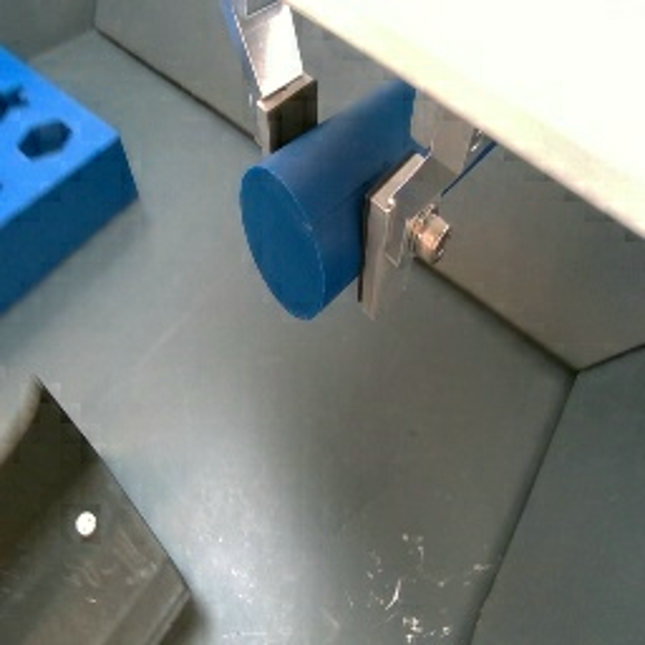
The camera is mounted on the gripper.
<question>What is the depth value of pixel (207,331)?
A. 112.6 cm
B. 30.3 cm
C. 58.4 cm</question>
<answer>B</answer>
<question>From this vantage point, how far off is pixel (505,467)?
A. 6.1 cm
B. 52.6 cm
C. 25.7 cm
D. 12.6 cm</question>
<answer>C</answer>
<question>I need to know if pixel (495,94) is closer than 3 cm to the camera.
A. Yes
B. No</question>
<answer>B</answer>
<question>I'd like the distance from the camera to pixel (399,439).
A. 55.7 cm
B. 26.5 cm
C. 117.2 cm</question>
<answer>B</answer>
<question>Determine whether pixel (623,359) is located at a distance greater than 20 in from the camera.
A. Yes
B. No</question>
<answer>B</answer>
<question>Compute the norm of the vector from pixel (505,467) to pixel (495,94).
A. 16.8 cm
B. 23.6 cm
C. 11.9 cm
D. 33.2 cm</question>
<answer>B</answer>
